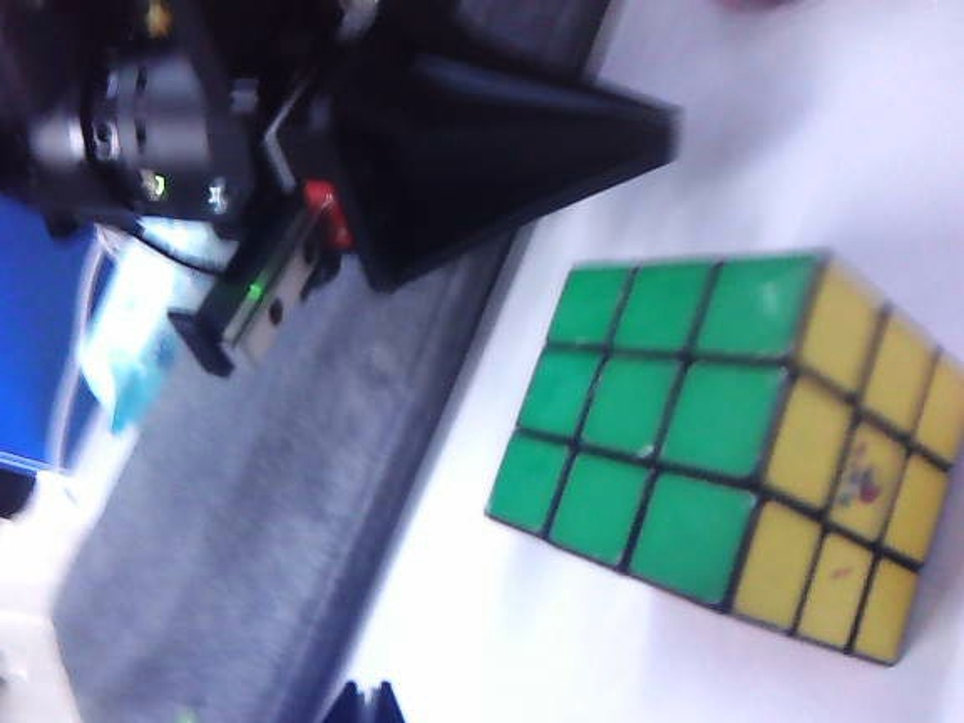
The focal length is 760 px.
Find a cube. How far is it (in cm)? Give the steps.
Location: (738, 435)
Opposite edges: (687, 598), (805, 253)
Apparent size = sqrt((805 - 687)^2 + (598 - 253)^2) = 365 px
True size ≈ 5.6 cm
Depth = focal length * true size / apparent size = 760 * 5.6 / 365 = 11.7 cm
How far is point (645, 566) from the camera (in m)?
0.122
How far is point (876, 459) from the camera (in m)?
0.128
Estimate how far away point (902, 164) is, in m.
0.178
